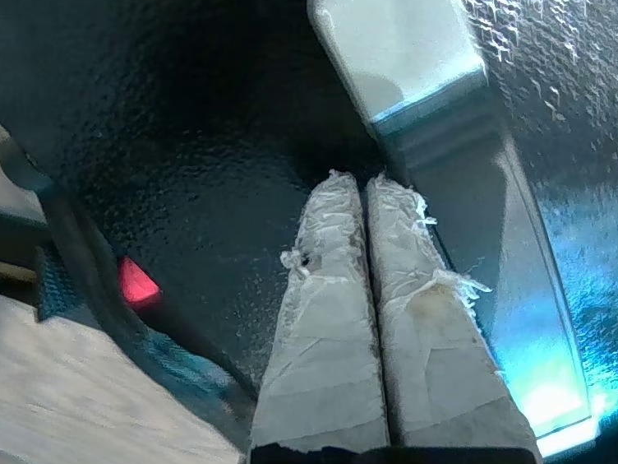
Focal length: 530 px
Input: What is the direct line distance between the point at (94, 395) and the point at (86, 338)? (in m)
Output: 0.058 m
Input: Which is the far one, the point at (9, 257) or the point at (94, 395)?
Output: the point at (94, 395)
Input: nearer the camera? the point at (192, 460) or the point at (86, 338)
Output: the point at (86, 338)
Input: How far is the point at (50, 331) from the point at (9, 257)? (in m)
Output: 0.072 m
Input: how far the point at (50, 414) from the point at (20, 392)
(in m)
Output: 0.030 m
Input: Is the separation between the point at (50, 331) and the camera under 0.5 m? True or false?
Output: true
